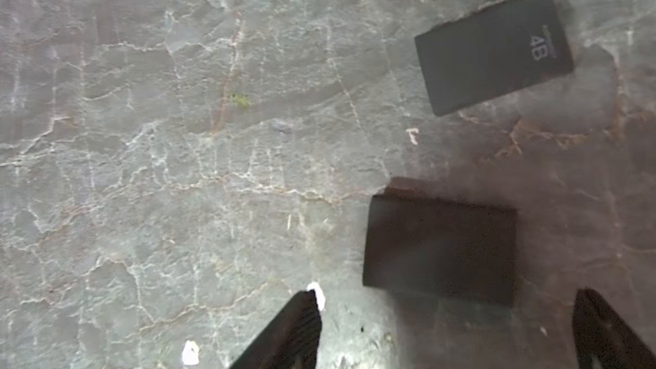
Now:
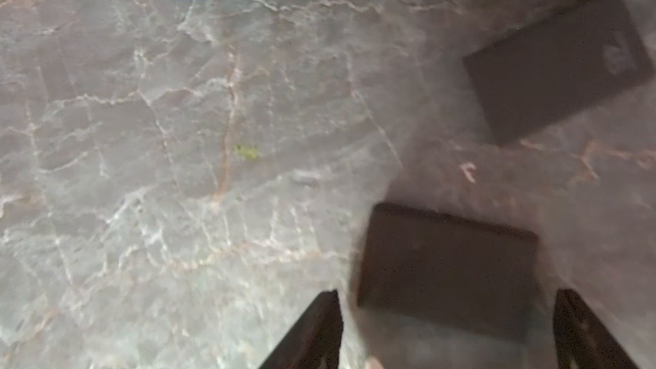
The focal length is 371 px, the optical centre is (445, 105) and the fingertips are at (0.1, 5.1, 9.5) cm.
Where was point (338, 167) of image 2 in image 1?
[309, 120]
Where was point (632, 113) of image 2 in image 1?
[558, 99]
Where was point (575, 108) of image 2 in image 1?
[508, 90]
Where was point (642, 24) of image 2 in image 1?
[574, 23]
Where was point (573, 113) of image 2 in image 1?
[506, 93]
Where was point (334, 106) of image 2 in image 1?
[312, 69]
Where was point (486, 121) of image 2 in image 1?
[427, 92]
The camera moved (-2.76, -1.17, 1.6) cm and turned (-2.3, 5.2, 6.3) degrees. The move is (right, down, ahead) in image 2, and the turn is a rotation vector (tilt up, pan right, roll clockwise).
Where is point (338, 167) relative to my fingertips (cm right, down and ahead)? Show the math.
Same point in image 1: (309, 120)
Lens distortion: small
Without the rotation = (309, 120) rotated by (2.3, -5.2, -6.3) degrees = (271, 123)
Parallax in x = 271 − 338 = -67 px
Pixels from centre = 271 − 445 = -174 px
Depth = (focal length × move right − pixels from centre × move ahead) / parallax = (371 × (-2.76) − (-174) × 1.6) / (-67) = (-1023.96 − (-278.4)) / (-67) = -745.56 / (-67) = 11.1 cm
Right of the camera ≈ -3.2 cm
Down from the camera ≈ 1.7 cm
Offset = (right, down, depth) − fingertips = (-3.2, 1.7, 11.1) − (0.1, 5.1, 9.5) = (-3.3, -3.4, 1.6) cm
Is that point where the fingertips would close? no
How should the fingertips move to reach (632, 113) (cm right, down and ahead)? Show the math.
Same point in image 1: (558, 99)
Lens distortion: small
Without the rotation = (558, 99) rotated by (2.3, -5.2, -6.3) degrees = (520, 74)
Parallax in x = 520 − 632 = -112 px
Pixels from centre = 520 − 445 = 75 px
Depth = (focal length × move right − pixels from centre × move ahead) / parallax = (371 × (-2.76) − 75 × 1.6) / (-112) = (-1023.96 − 120) / (-112) = -1143.96 / (-112) = 10.2 cm
Right of the camera = (x − centre x) × depth / focal length = (632 − 445) × 10.2 / 371 = 5.1 cm
Down from the camera = (y − centre y) × depth / focal length = (113 − 105) × 10.2 / 371 = 0.2 cm
Offset = (right, down, depth) − fingertips = (5.1, 0.2, 10.2) − (0.1, 5.1, 9.5) = (5.0, -4.9, 0.7) cm
Is that point where the fingertips would close? no
